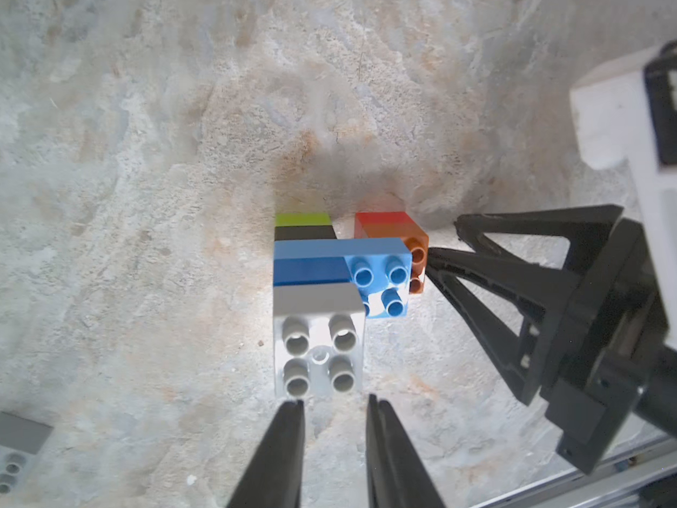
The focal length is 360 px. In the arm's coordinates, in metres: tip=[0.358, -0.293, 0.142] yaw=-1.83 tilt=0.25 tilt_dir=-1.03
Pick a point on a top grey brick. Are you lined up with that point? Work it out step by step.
Top grey brick: pixel (317, 349)
Where the gripper would land: (324, 352)
Offset right in the image ≈ -0.002 m
Offset up in the image ≈ 0.000 m
Image right, in the arm's axes = (cos(yaw), sin(yaw)) = (cos(-1.83), sin(-1.83)) = (-0.256, -0.967)
Image up, in the arm's axes = (-sin(yaw), cos(yaw)) = (0.967, -0.256)
Move = offset right × image right + offset up × image up = -0.002 × (-0.256, -0.967) + 0.000 × (0.967, -0.256) = (0.001, 0.002) m
Goal = tip + move = (0.358, -0.293) + (0.001, 0.002) = (0.359, -0.291) m
Length of the move = √(0.001² + 0.002²) = 0.002 m
Lined up (within 0.02 m)? 0.002 < 0.02, so yes
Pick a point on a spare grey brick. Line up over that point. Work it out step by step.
Spare grey brick: pixel (9, 446)
Where the gripper would land: (324, 352)
Offset right in the image ≈ -0.171 m
Offset up in the image ≈ -0.106 m
Image right, in the arm's axes = (cos(yaw), sin(yaw)) = (cos(-1.83), sin(-1.83)) = (-0.256, -0.967)
Image up, in the arm's axes = (-sin(yaw), cos(yaw)) = (0.967, -0.256)
Move = offset right × image right + offset up × image up = -0.171 × (-0.256, -0.967) + (-0.106) × (0.967, -0.256) = (-0.059, 0.192) m
Goal = tip + move = (0.358, -0.293) + (-0.059, 0.192) = (0.299, -0.101) m
Length of the move = √((-0.059)² + 0.192²) = 0.201 m
Lined up already (within 0.02 m)? 0.201 ≥ 0.02, so no
